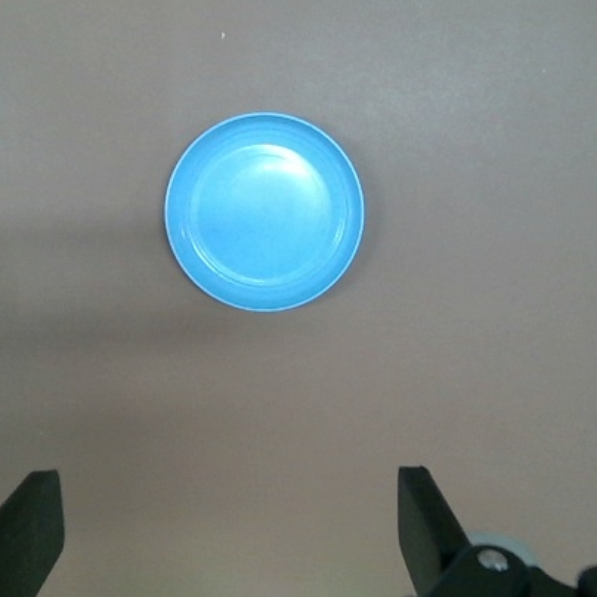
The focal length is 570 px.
L/R offset from the gripper to the blue plate seen at x=262, y=194	1 centimeter to the right
approach-axis distance from fingertips to the blue plate seen at x=262, y=194	43 centimeters
